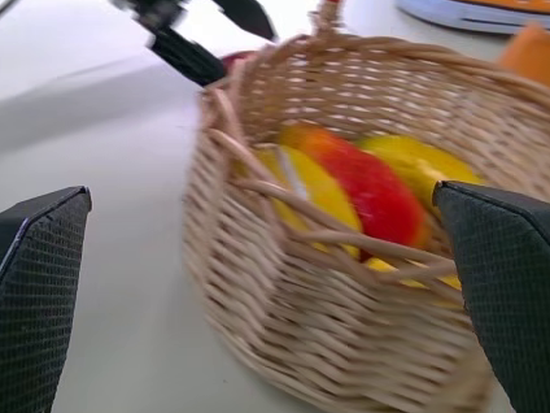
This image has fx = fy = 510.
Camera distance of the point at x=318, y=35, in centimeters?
28.2 centimetres.
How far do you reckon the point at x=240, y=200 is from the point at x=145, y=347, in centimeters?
9.8 centimetres.
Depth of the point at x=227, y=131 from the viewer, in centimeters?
20.1 centimetres.
